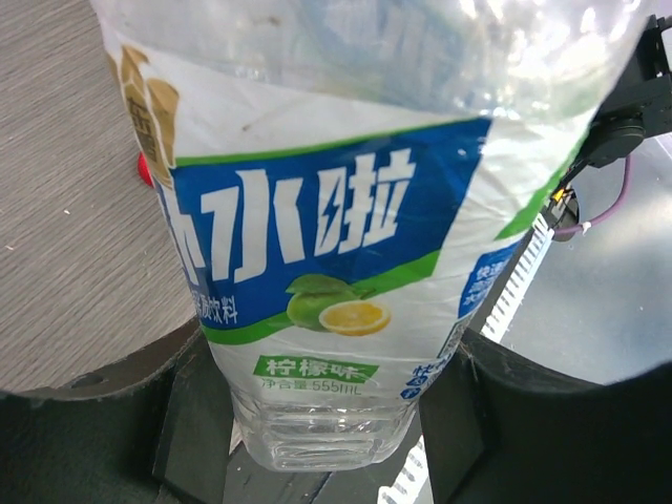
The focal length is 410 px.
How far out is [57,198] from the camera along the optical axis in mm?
243

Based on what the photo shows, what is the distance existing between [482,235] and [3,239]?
0.264m

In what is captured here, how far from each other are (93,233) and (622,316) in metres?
0.509

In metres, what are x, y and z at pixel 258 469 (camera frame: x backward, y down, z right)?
(-0.254, 0.134, -0.048)

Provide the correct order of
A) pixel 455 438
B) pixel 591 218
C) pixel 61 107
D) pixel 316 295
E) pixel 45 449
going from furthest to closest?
pixel 591 218, pixel 61 107, pixel 455 438, pixel 316 295, pixel 45 449

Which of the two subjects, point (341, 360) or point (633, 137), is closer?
point (341, 360)

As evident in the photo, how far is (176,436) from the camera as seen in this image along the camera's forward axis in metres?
0.084

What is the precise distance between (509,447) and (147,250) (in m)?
0.243

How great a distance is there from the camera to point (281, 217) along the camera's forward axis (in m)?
0.062

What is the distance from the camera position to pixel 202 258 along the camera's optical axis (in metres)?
0.069

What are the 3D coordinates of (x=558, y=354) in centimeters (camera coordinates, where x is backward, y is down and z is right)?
(-39.4, 9.6, 21.3)

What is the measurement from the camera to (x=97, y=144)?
26.0 cm

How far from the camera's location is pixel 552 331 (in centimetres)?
39.8

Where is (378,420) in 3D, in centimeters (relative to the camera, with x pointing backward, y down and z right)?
(-11.2, 4.5, 1.1)

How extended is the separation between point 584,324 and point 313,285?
43.9 centimetres

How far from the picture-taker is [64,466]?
0.051 meters

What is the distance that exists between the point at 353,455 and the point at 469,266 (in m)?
0.088

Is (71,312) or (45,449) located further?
(71,312)

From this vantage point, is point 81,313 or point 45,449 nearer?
point 45,449

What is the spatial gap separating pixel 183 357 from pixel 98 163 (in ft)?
0.713

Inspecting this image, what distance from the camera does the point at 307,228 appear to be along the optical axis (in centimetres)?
6.2

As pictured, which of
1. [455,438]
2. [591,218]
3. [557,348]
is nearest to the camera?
[455,438]

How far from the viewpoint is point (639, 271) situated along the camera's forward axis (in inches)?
19.05
